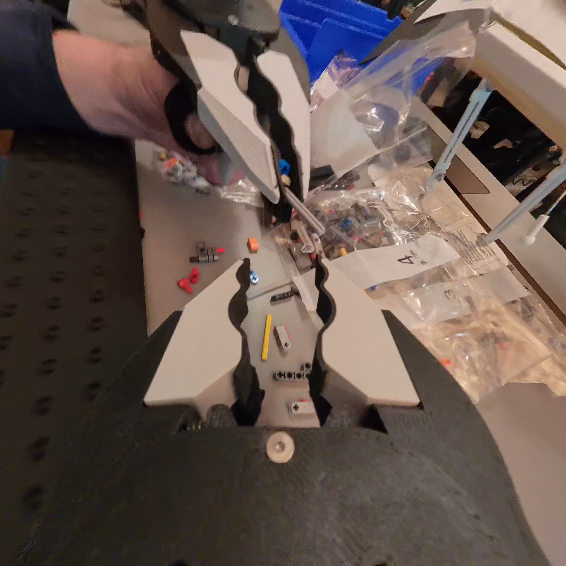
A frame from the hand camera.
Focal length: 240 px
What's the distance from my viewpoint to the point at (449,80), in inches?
78.8 inches
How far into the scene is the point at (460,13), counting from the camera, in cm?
30.4 centimeters
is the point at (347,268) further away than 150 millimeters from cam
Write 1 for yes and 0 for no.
1
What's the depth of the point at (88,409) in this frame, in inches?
5.4 inches
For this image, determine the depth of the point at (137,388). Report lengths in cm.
6.4 centimeters
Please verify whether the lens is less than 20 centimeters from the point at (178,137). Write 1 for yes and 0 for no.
1
